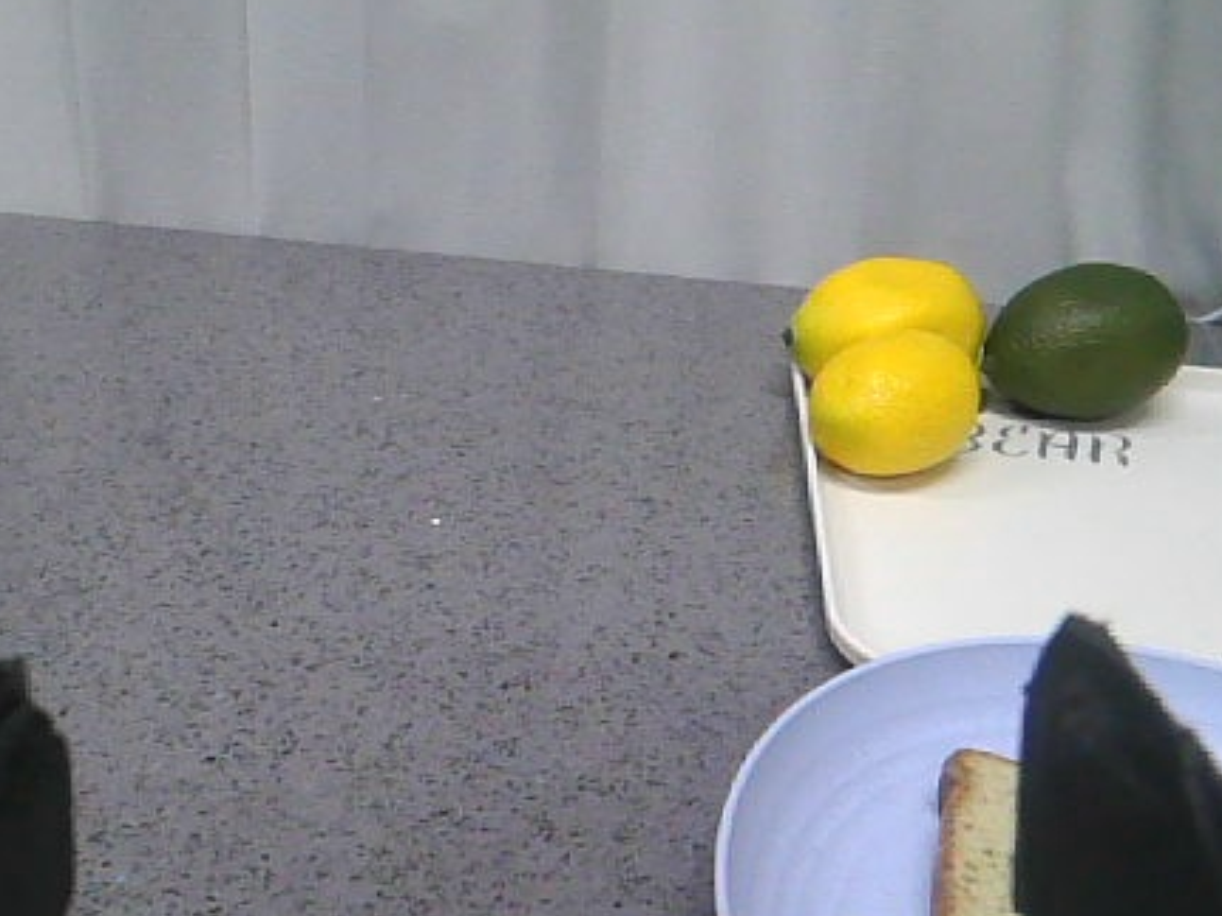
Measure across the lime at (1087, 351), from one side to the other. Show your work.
True span ≈ 6.7 cm
Edges: (1087, 265), (1087, 421)
Apparent span = 421 − 265 = 156 px
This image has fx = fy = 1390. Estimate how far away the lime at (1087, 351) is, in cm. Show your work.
Distance = focal length × true span / apparent span = 1390 × 6.7 / 156 = 59.7 cm
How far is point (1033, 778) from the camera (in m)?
0.101
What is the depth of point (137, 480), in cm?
52.3
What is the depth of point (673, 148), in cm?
73.0
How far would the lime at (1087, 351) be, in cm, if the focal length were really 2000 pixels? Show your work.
Distance = focal length × true span / apparent span = 2000 × 6.7 / 156 = 85.9 cm
